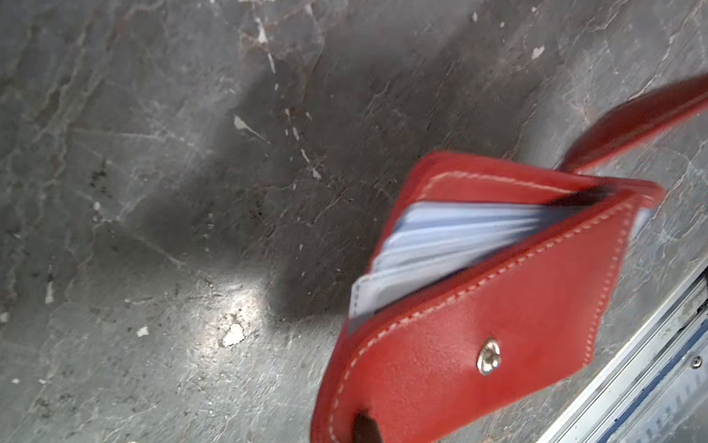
Find the depth of the surface at (135, 44). Reply in plain English.
It's 0.092 m away.
Please report the distance between the lens and the surface at (420, 373). Reply in plain English.
It's roughly 0.089 m from the lens.
Out of the surface at (394, 435) and the surface at (398, 113), which is closer in? Reply in plain English.
The surface at (394, 435), by the look of it.
What's the range from the camera to the surface at (327, 41)? Reply in plain English.
Estimated at 0.111 m.
how far away is the surface at (568, 213) from the camera in this shot
Reply in plain English.
That's 0.099 m.
How far away from the viewer does the surface at (577, 217) sit? Reply in plain English.
Roughly 0.096 m.
